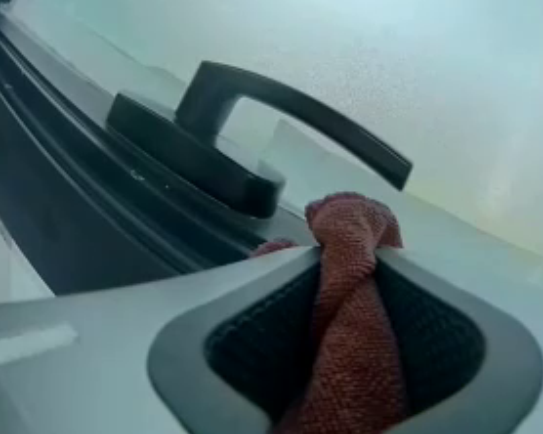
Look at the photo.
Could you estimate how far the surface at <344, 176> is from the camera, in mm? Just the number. 167
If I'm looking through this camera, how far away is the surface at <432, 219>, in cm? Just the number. 15.6
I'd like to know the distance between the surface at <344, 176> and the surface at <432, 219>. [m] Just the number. 0.057
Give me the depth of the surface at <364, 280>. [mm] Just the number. 80
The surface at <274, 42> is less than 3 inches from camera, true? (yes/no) No.
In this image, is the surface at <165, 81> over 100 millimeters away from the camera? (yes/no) Yes.
